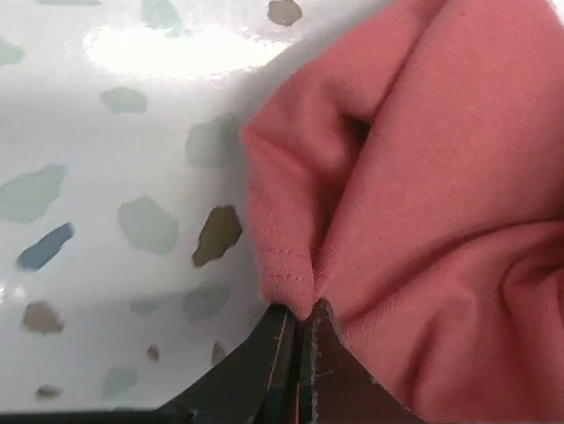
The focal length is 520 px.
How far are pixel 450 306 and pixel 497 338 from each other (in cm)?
2.3

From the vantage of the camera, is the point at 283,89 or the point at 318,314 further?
the point at 283,89

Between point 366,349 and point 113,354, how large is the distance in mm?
74

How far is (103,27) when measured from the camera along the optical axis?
0.139 metres

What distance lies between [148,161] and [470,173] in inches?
3.83

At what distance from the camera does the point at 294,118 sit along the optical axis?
0.147m

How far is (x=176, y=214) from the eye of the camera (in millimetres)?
153

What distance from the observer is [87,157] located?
0.469 ft

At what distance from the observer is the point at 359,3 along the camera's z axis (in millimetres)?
160

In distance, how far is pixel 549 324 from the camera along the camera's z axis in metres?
0.159

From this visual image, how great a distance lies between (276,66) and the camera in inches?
6.11

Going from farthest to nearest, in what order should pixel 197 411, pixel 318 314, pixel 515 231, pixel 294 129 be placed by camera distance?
pixel 515 231
pixel 294 129
pixel 318 314
pixel 197 411

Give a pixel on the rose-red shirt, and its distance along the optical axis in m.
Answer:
(470,191), 0.163 m

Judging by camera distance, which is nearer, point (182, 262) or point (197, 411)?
point (197, 411)

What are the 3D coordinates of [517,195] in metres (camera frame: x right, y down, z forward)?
(0.079, -0.006, 0.169)

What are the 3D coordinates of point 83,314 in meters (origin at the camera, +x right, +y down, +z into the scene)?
(-0.055, 0.029, 0.150)

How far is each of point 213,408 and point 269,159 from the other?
0.285ft

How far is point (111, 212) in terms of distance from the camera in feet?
0.484
